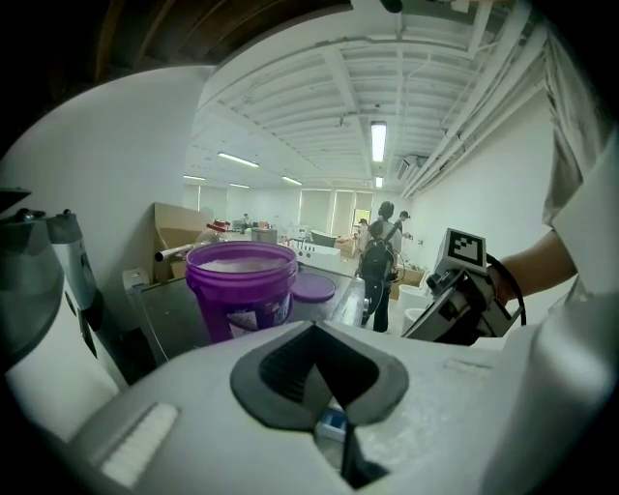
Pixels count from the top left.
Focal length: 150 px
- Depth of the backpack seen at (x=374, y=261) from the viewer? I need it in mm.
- 1427 mm
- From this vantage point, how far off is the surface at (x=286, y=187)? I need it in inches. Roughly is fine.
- 181 in
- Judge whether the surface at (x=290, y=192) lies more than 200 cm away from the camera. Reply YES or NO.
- YES
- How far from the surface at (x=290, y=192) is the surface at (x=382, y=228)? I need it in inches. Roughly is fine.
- 151 in
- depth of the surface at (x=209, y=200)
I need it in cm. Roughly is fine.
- 443 cm
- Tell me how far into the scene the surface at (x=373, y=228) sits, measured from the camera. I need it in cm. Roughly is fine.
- 156 cm
